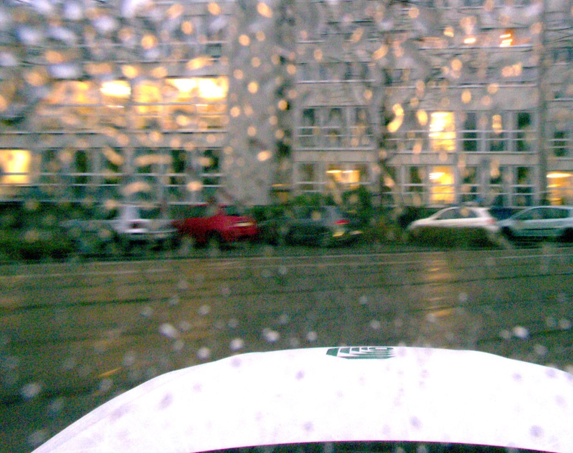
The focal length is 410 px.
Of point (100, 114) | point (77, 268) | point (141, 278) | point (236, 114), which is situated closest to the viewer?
point (141, 278)

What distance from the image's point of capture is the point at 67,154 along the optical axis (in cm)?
2399

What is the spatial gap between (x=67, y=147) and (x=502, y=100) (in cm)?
2650

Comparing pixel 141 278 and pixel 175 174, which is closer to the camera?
pixel 141 278

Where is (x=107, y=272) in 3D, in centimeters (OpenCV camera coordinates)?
(-350, 86, 915)

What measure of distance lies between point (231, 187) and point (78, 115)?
372 inches

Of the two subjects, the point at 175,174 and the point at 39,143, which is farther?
the point at 39,143

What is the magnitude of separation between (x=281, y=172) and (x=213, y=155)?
16.1 feet

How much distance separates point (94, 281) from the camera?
8144 mm

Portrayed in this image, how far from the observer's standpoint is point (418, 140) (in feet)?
103

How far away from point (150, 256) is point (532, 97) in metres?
25.6

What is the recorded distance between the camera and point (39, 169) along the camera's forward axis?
24629 millimetres

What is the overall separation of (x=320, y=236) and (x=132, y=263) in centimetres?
610

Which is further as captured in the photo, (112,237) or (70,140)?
(70,140)

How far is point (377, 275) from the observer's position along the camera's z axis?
8.14 metres

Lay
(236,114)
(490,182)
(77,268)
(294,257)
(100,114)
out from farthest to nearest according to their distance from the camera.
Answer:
(490,182) → (100,114) → (236,114) → (294,257) → (77,268)

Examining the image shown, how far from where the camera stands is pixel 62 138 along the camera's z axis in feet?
78.8

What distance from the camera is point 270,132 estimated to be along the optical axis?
27434 mm

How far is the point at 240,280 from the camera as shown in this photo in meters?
7.78

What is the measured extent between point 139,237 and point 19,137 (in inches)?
639

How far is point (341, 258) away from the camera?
36.0 ft

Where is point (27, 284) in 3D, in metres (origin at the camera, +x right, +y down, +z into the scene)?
(-4.22, 0.92, 7.85)

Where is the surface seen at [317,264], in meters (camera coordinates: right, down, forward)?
(0.79, 0.86, 9.63)
